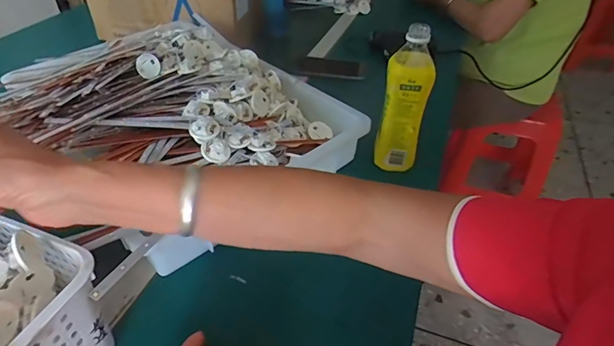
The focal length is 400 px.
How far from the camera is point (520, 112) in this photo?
1250 millimetres

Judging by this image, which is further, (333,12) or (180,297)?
(333,12)

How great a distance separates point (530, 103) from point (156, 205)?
123.2 cm

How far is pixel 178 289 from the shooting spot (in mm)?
465

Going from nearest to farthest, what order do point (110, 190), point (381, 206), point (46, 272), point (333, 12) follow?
point (110, 190) < point (381, 206) < point (46, 272) < point (333, 12)

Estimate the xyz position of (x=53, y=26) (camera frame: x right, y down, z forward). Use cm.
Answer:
(-97.6, -56.4, 153.7)

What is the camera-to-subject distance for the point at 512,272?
0.27 m

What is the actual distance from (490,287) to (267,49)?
2.960ft

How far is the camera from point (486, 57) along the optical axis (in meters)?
1.06

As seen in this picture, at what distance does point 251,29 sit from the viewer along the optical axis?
1.03 m

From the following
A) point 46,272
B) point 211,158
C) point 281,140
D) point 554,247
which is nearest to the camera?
point 554,247

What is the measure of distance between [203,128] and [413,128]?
29.6 centimetres

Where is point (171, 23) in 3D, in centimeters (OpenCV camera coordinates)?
(-30.8, -33.9, 90.5)

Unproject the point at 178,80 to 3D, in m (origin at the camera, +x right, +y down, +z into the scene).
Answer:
(-0.205, -0.147, 0.636)

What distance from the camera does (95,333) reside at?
36.3 centimetres

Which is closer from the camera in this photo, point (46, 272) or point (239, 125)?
point (46, 272)

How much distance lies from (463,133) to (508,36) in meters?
0.39

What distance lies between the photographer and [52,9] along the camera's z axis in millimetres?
2223

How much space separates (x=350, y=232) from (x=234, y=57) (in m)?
0.46

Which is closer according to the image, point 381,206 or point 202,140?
point 381,206

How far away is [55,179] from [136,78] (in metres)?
0.42

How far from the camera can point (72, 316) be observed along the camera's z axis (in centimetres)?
33.2

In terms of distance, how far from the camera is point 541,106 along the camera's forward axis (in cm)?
122.9
